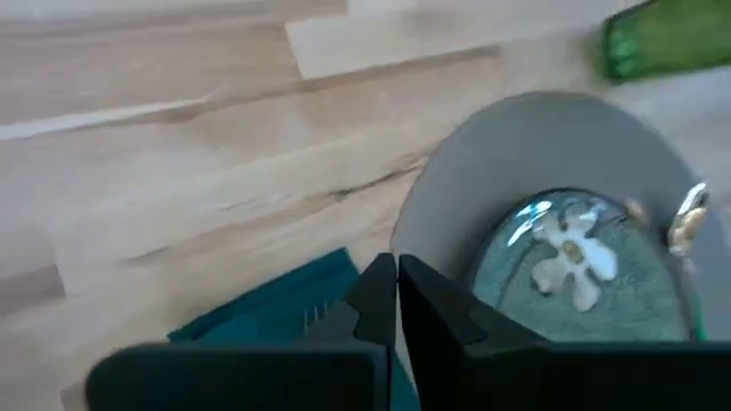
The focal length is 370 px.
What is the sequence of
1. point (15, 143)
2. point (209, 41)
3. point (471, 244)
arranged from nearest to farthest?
point (15, 143)
point (209, 41)
point (471, 244)

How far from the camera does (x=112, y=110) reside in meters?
0.212

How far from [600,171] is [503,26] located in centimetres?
15.4

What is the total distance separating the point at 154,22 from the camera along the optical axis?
0.226 meters

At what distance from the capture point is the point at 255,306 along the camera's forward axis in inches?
8.53

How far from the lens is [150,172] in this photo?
0.213m

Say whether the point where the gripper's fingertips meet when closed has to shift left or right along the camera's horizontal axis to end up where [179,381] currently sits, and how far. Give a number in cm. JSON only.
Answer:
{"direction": "left", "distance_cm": 2.7}

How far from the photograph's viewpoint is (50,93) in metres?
0.203

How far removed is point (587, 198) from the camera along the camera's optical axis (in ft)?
0.957

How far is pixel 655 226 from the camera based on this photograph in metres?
0.338

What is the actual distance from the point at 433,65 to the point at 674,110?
10.84 inches

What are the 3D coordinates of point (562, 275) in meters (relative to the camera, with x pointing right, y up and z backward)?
(0.154, -0.053, -0.292)

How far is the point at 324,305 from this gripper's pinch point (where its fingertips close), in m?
0.132

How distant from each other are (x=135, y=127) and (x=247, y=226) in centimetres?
8.6

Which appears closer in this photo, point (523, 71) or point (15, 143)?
point (15, 143)

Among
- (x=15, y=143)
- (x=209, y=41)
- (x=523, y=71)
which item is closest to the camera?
(x=15, y=143)

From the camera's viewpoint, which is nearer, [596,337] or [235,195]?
[235,195]

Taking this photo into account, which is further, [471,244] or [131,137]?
[471,244]

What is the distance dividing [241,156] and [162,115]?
0.167ft

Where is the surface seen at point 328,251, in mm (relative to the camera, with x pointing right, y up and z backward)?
(-26, -28, -240)

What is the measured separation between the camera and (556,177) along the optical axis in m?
0.310

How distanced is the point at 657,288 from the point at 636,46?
0.696ft

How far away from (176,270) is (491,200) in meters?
0.222

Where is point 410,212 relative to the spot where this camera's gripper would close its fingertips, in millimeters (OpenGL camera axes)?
(20, 16, -153)

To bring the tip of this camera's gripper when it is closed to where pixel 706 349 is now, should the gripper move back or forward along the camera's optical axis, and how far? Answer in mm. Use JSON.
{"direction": "back", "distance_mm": 74}

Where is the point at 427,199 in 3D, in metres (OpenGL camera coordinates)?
(0.043, 0.007, -0.268)

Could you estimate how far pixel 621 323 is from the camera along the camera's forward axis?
11.97 inches
